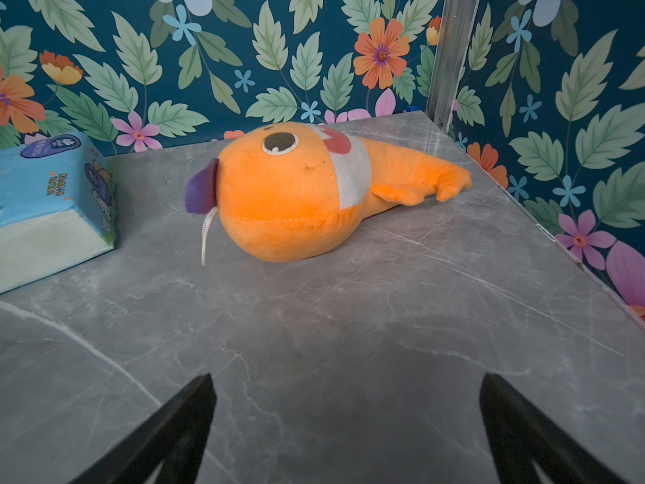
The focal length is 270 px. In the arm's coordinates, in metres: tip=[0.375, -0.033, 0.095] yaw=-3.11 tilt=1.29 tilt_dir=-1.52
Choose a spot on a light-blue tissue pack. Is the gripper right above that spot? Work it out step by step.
Light-blue tissue pack: pixel (27, 210)
Spot straight below the gripper: (349, 445)
Offset right in the image ≈ -0.239 m
Offset up in the image ≈ 0.127 m
Image right, in the arm's axes = (cos(yaw), sin(yaw)) = (cos(-3.11), sin(-3.11)) = (-1.000, -0.032)
Image up, in the arm's axes = (-sin(yaw), cos(yaw)) = (0.032, -1.000)
Move = offset right · image right + offset up · image up = -0.239 · (-1.000, -0.032) + 0.127 · (0.032, -1.000) = (0.243, -0.119) m
Target = tip + move = (0.375, -0.033) + (0.243, -0.119) = (0.618, -0.152) m
Distance to move = √(0.243² + (-0.119)²) = 0.271 m
Lined up (within 0.02 m)? 0.271 ≥ 0.02, so no
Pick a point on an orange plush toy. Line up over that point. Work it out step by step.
Orange plush toy: pixel (293, 185)
Spot straight below the gripper: (349, 445)
Offset right in the image ≈ -0.030 m
Offset up in the image ≈ 0.108 m
Image right, in the arm's axes = (cos(yaw), sin(yaw)) = (cos(-3.11), sin(-3.11)) = (-1.000, -0.032)
Image up, in the arm's axes = (-sin(yaw), cos(yaw)) = (0.032, -1.000)
Move = offset right · image right + offset up · image up = -0.030 · (-1.000, -0.032) + 0.108 · (0.032, -1.000) = (0.033, -0.107) m
Target = tip + move = (0.375, -0.033) + (0.033, -0.107) = (0.408, -0.140) m
Distance to move = √(0.033² + (-0.107)²) = 0.112 m
Lined up before the move (within 0.02 m)? 0.112 ≥ 0.02, so no
